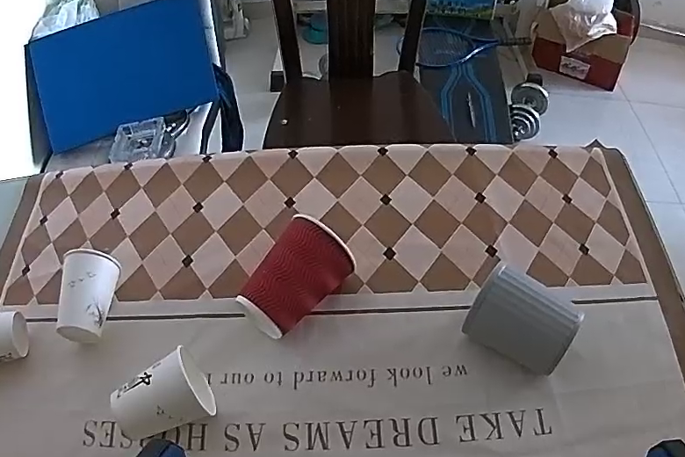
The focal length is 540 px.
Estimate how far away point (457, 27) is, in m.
1.96
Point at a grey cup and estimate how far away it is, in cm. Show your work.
Position in the image: (519, 320)
Edges: (477, 293), (568, 348)
Apparent span = sqrt((568 - 477)**2 + (348 - 293)**2) = 106 px
True span ~ 10.4 cm
Distance from the camera = focal length * true span / apparent span = 540 * 10.4 / 106 = 53.0 cm
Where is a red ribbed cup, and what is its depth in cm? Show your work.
Position in the image: (305, 264)
Edges: (253, 324), (334, 232)
Apparent span = sqrt((334 - 253)**2 + (324 - 232)**2) = 123 px
True span ~ 12.4 cm
Distance from the camera = focal length * true span / apparent span = 540 * 12.4 / 123 = 54.4 cm
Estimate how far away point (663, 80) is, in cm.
224.8
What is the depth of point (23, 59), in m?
0.94
